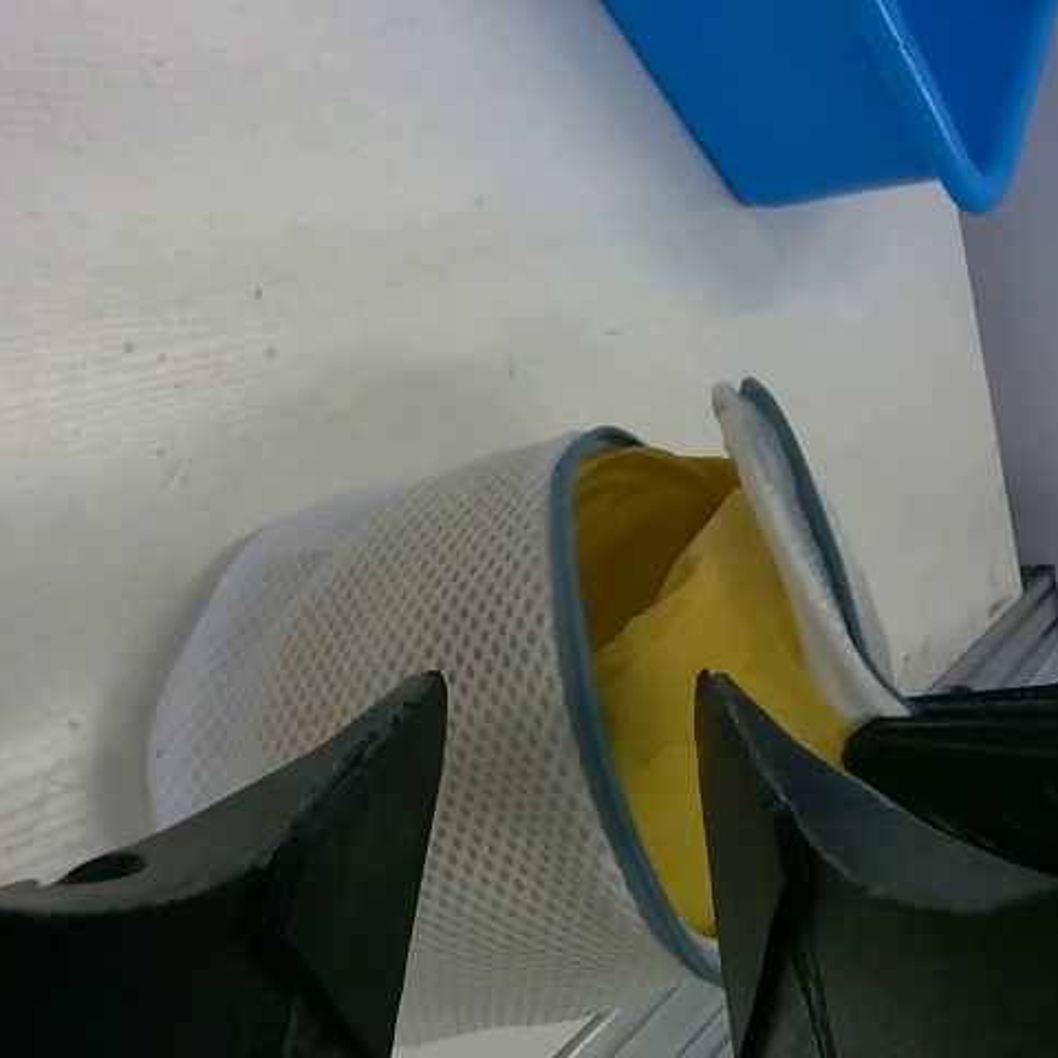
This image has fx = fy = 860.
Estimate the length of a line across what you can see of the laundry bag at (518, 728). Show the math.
Real size ≈ 12.9 cm
Endpoints: (445, 475), (601, 1010)
Size in the image = √((601 - 445)² + (1010 - 475)²) = 557 px
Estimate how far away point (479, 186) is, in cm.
33.4
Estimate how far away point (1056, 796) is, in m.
0.161
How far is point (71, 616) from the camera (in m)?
0.232
